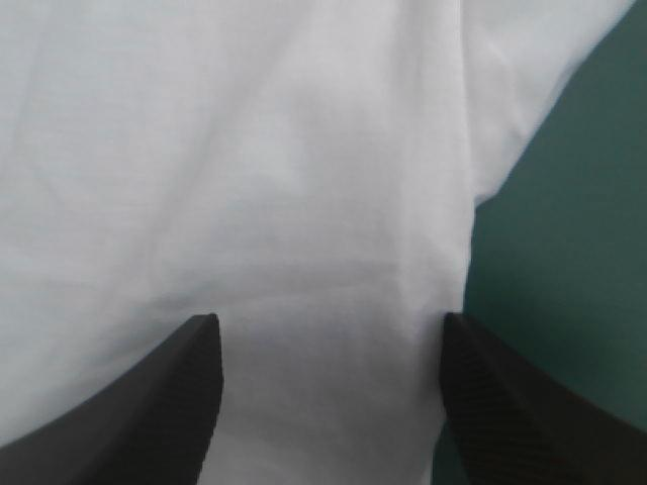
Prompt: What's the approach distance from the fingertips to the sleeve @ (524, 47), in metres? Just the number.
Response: 0.03

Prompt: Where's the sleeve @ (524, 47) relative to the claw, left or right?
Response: right

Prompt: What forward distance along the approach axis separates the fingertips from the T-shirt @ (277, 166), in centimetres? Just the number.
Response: 2

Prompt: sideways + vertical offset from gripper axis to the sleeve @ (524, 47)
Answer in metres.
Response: right: 0.05, up: 0.07

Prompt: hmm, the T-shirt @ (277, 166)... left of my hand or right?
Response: left

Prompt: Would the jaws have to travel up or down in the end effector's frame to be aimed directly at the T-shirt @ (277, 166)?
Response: up

